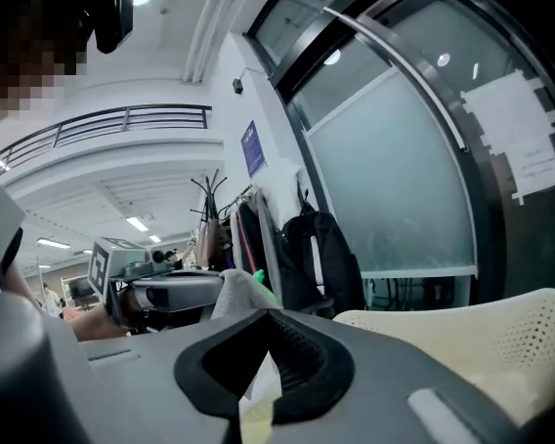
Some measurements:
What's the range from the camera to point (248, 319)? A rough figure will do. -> about 8 cm
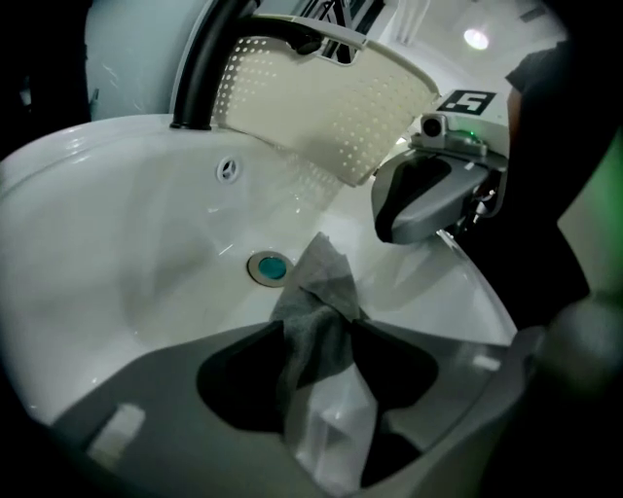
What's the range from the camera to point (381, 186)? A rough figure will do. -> about 11 cm
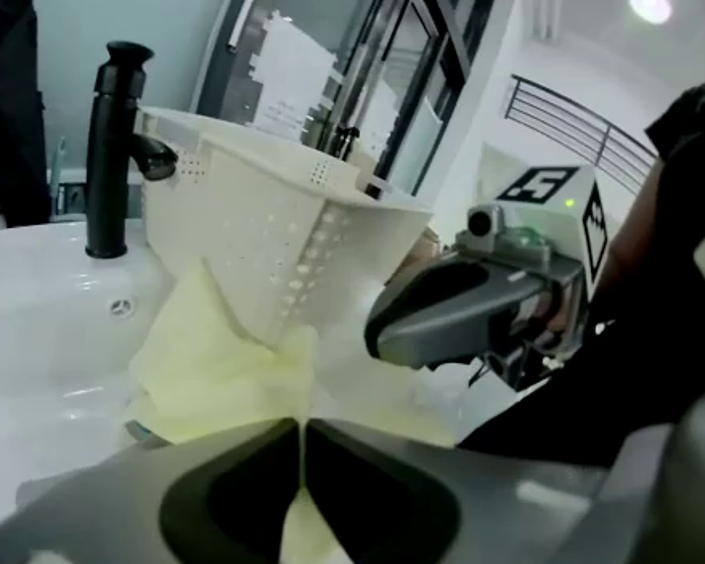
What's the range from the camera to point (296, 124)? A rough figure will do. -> about 117 cm
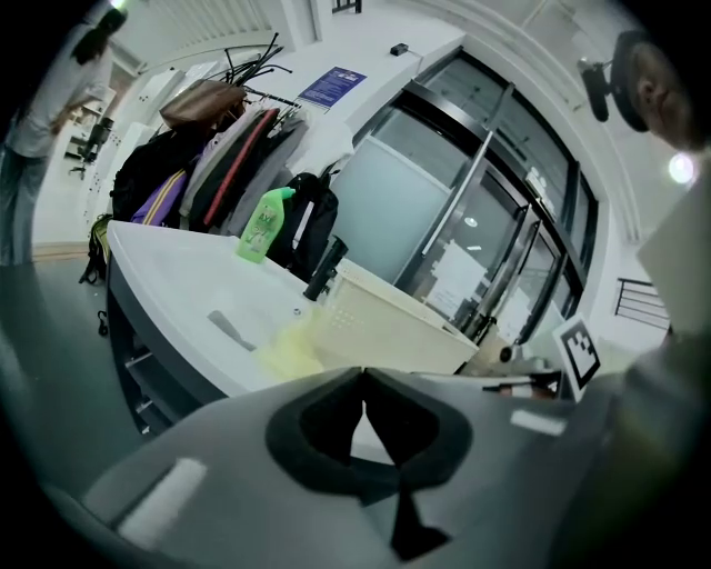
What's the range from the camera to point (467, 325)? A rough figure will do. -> about 135 cm
